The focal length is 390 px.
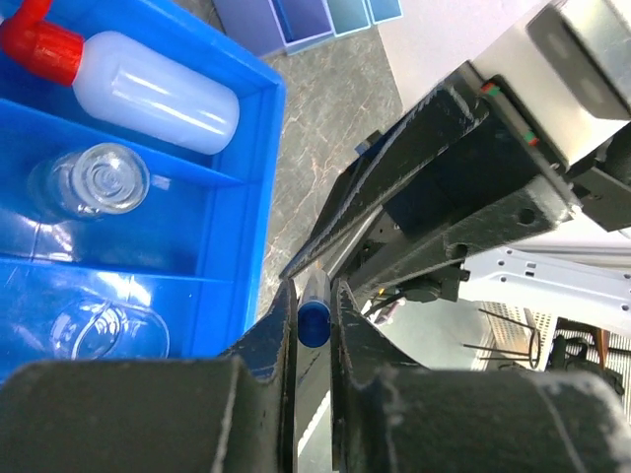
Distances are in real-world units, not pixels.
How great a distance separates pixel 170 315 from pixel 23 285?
10.8cm

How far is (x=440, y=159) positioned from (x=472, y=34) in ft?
1.637

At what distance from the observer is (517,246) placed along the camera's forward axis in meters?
0.715

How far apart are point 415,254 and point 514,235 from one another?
0.042 meters

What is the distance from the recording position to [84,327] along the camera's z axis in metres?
0.280

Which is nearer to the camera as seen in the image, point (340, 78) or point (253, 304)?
point (253, 304)

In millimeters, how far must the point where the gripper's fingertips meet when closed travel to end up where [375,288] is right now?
49

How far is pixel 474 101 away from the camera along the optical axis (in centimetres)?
14.7

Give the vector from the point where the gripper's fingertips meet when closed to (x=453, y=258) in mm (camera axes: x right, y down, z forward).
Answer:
(62, -9, 28)

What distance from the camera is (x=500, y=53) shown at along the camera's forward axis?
15.0 centimetres

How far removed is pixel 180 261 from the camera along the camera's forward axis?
0.336 meters

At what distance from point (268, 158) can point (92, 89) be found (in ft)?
0.413

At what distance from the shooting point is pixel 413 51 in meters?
0.612

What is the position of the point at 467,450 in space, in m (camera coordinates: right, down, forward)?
(0.011, 0.016, 0.030)

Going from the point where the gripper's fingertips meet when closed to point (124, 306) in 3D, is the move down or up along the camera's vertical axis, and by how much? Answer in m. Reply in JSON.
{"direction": "down", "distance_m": 0.036}

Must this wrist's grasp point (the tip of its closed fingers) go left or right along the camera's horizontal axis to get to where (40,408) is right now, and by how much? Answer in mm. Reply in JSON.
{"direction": "left", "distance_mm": 22}

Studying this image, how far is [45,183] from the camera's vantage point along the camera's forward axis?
0.233 metres

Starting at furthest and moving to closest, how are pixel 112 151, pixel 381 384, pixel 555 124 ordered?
pixel 112 151 > pixel 555 124 > pixel 381 384

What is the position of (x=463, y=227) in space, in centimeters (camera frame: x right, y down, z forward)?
(6.2, -0.5, 16.8)

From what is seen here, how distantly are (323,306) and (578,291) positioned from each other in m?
0.376

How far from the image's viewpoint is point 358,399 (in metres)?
0.037

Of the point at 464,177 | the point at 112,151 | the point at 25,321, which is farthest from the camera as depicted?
the point at 25,321

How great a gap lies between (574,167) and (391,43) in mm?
479

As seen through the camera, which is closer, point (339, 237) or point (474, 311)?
point (339, 237)

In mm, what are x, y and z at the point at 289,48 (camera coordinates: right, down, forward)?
(-30, -178, 362)

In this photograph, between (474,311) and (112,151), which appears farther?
(474,311)

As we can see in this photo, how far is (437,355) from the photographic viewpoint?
72.5cm
